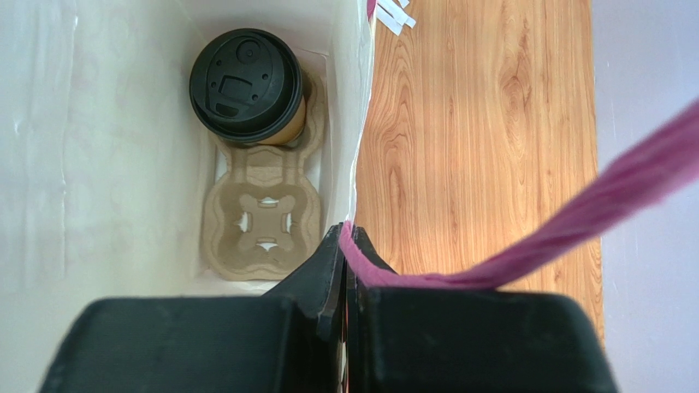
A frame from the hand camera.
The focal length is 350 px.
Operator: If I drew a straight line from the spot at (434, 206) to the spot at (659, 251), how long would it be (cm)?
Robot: 30.6 cm.
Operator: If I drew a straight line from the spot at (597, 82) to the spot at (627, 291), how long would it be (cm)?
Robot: 31.4 cm.
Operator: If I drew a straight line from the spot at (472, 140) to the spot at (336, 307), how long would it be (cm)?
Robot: 43.3 cm.
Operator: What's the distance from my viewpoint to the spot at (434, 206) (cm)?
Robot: 44.4 cm.
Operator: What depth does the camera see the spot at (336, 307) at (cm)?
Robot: 7.9 cm.
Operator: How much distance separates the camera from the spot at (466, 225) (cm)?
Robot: 45.8 cm.
